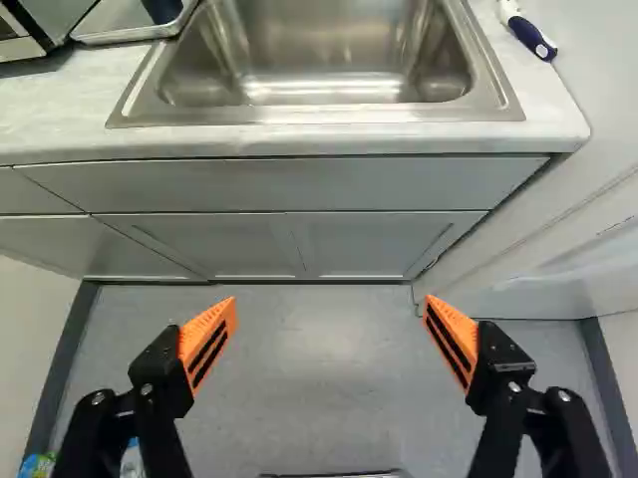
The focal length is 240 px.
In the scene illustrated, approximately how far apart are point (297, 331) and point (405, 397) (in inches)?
20.16

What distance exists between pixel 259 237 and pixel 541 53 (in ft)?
2.216

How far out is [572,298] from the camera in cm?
66.7

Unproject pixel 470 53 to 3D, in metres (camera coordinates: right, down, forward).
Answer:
(0.245, -0.337, 0.402)

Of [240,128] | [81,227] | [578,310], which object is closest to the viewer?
[240,128]

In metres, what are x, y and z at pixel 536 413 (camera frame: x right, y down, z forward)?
(0.090, 0.071, 0.100)

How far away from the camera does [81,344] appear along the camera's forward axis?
40.57 inches

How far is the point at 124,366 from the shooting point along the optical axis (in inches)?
39.19

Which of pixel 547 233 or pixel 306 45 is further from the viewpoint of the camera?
pixel 306 45

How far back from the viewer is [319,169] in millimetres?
400

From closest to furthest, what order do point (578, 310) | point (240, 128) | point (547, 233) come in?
point (240, 128) < point (547, 233) < point (578, 310)

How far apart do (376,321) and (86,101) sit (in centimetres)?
108.5

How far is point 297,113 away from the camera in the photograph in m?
0.354

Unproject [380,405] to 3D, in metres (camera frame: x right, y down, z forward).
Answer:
(0.209, 0.625, 0.945)

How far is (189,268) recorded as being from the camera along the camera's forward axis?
0.892m

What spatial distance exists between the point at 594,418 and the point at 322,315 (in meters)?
1.186

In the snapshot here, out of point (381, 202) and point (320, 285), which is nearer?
point (381, 202)

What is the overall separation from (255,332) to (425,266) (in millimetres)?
758

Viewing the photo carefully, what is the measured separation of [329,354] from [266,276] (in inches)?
16.74

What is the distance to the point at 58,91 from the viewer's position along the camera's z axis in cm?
40.6

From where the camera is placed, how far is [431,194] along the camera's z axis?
18.22 inches

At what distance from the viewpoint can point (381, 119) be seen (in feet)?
1.139
